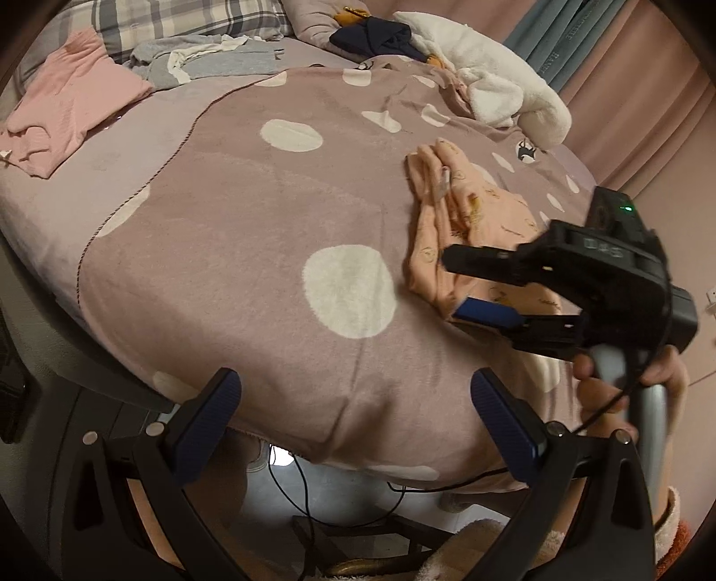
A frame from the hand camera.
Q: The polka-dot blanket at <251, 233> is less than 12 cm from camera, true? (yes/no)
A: No.
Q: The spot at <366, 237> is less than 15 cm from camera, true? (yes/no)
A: No.
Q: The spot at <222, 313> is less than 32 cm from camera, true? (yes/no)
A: Yes.
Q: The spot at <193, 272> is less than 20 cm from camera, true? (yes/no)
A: Yes.
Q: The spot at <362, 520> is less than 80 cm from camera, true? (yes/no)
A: Yes.
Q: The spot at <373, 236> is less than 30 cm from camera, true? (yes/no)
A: Yes.
